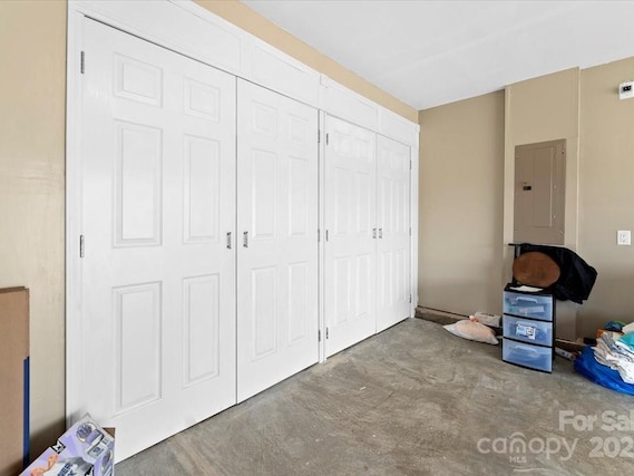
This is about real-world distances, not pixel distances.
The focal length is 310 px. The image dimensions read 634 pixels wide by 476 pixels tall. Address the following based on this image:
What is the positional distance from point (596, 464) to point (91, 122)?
3.08 meters

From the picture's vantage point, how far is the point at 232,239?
2054mm

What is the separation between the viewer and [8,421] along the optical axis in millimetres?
1227

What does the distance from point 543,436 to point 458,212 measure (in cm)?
256

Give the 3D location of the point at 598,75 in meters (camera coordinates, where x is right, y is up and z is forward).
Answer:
(2.67, 1.54, 2.91)

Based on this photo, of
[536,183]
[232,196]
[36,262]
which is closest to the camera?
[36,262]

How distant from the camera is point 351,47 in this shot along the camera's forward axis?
2.65m

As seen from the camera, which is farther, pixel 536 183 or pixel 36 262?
pixel 536 183

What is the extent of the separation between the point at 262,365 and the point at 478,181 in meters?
3.19

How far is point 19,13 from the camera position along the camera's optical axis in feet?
4.30

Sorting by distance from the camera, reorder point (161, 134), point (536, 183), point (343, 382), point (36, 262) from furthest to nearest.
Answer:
point (536, 183), point (343, 382), point (161, 134), point (36, 262)

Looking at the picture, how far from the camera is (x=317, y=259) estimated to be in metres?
2.70

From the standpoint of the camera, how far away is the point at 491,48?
267 cm

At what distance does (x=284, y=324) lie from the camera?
95.9 inches

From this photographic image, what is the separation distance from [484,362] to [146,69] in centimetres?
338

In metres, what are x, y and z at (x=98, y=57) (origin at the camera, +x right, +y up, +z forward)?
(-1.06, 0.88, 1.50)

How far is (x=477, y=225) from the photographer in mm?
3707

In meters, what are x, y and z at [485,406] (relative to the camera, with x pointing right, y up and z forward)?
(1.16, -1.16, 2.13)

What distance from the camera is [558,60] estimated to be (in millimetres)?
2859

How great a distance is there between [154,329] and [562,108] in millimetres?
4013

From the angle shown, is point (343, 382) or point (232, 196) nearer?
point (232, 196)

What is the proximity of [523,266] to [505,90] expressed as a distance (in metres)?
1.93

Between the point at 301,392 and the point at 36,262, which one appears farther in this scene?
the point at 301,392
